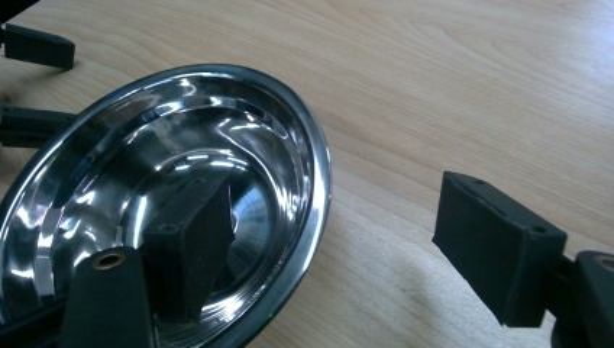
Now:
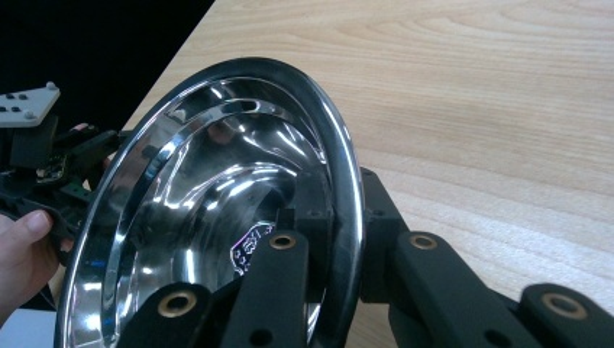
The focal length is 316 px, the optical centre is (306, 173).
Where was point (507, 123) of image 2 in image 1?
[488, 145]
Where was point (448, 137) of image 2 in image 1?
[432, 143]
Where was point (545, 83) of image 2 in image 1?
[523, 117]
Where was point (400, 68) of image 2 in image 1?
[391, 63]
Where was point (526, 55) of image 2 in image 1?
[510, 88]
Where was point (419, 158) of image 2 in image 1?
[402, 157]
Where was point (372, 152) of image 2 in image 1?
[353, 139]
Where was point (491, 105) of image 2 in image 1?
[476, 123]
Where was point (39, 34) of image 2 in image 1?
out of view
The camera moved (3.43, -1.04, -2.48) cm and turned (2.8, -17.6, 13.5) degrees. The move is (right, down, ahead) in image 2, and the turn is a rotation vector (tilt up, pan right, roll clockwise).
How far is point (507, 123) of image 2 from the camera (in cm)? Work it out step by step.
In image 1: (488, 145)
Lens distortion: small
Without the rotation = (488, 145) rotated by (-2.8, 17.6, -13.5) degrees = (633, 89)
Shift in x = 633 - 507 = 126 px
Pixels from centre = 633 - 306 = 327 px
Depth = (focal length * move right - pixels from centre * move ahead) / shift = (316 * 3.43 - 327 * (-2.48)) / 126 = (1083.88 - (-810.96)) / 126 = 1894.84 / 126 = 15.0 cm
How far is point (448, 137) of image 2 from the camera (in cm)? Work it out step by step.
In image 1: (432, 143)
Lens distortion: small
Without the rotation = (432, 143) rotated by (-2.8, 17.6, -13.5) degrees = (551, 107)
Shift in x = 551 - 448 = 103 px
Pixels from centre = 551 - 306 = 245 px
Depth = (focal length * move right - pixels from centre * move ahead) / shift = (316 * 3.43 - 245 * (-2.48)) / 103 = (1083.88 - (-607.6)) / 103 = 1691.48 / 103 = 16.4 cm
